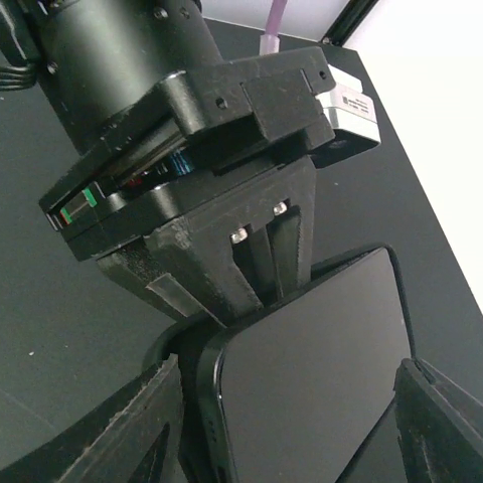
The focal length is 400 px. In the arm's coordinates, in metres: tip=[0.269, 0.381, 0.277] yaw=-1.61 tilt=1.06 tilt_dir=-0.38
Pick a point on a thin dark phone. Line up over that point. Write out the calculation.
Thin dark phone: at (295, 384)
Spot straight below the gripper: (256, 389)
Error right in the picture ≈ 0.019 m
Error up in the picture ≈ 0.005 m
Picture right, in the arm's axes = (cos(yaw), sin(yaw)) = (cos(-1.61), sin(-1.61)) = (-0.039, -0.999)
Picture up, in the arm's axes = (-sin(yaw), cos(yaw)) = (0.999, -0.039)
Move = error right × picture right + error up × picture up = 0.019 × (-0.039, -0.999) + 0.005 × (0.999, -0.039) = (0.004, -0.019) m
New position = tip + move = (0.269, 0.381) + (0.004, -0.019) = (0.273, 0.362) m
Length of the move = √(0.004² + (-0.019)²) = 0.019 m
Lined up already (within 0.02 m)? 0.019 < 0.02, so yes
